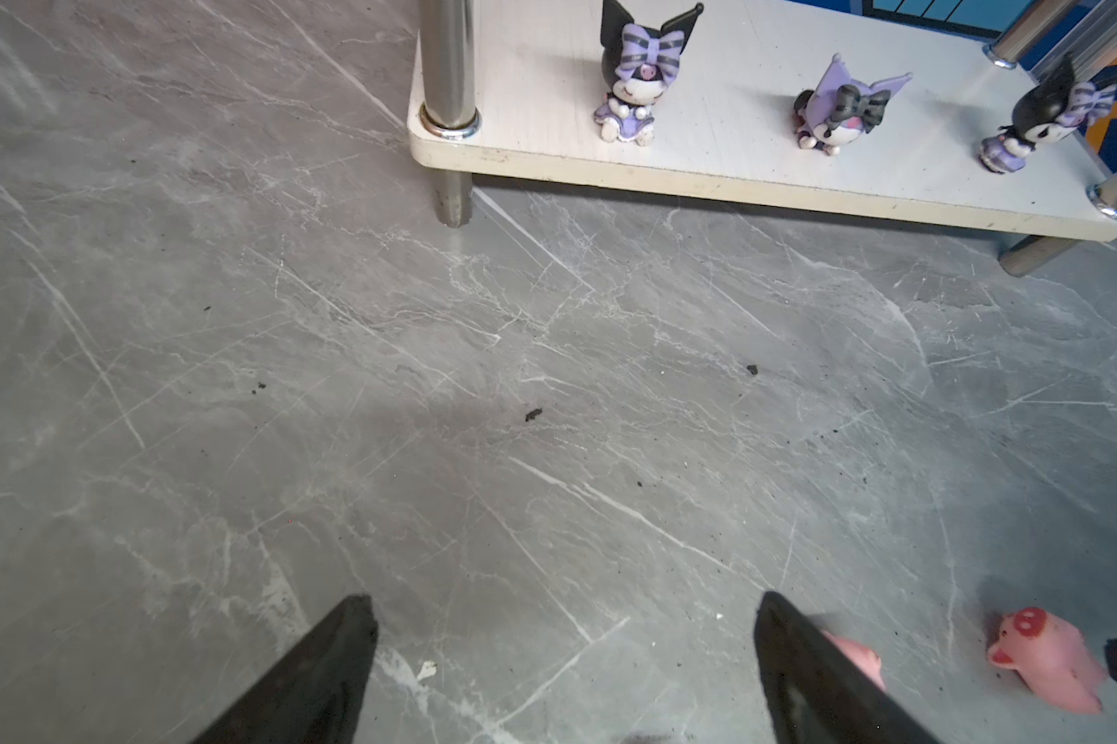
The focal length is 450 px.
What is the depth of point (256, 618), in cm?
18.4
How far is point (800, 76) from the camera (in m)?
0.314
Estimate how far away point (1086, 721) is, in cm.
23.0
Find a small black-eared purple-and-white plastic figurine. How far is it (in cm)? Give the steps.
Position in the image: (1064, 103)
Endpoints: (1033, 89), (1074, 132)
Apparent size = sqrt((1074 - 1033)^2 + (132 - 89)^2) = 59 px
Physical size: about 3.5 cm
Depth = focal length * physical size / apparent size = 450 * 3.5 / 59 = 26.7 cm
